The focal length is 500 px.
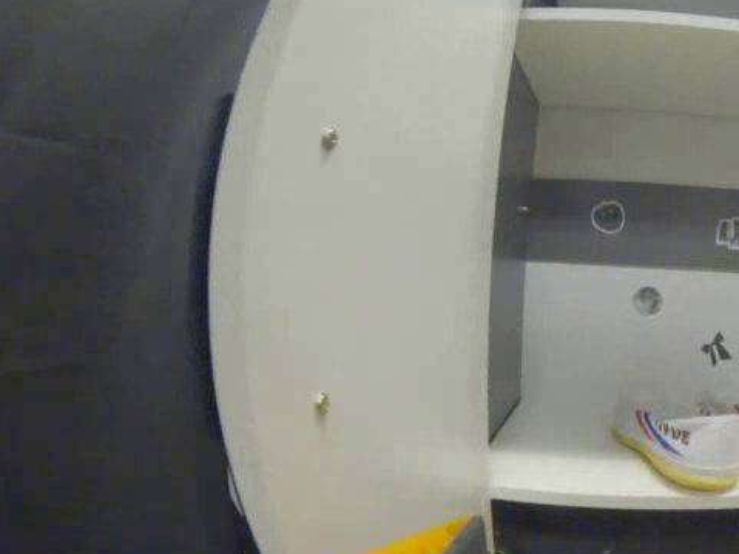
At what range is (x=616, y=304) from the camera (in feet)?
1.780

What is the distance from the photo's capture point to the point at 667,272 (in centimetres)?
51.0

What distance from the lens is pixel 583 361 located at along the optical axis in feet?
1.863

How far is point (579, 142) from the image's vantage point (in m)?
0.558

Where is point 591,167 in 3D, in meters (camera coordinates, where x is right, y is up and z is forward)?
(0.268, 0.158, 0.552)

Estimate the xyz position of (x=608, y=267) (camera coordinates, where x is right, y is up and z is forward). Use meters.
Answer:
(0.289, 0.013, 0.547)

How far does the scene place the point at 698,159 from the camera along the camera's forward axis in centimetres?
48.3

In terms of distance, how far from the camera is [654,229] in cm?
52.2

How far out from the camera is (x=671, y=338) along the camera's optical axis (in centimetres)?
51.1

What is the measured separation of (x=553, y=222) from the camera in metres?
0.588

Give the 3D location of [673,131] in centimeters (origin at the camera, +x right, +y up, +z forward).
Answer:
(35.8, 21.2, 49.7)

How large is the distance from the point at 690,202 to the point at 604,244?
0.126 meters

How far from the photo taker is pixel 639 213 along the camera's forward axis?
1.738ft
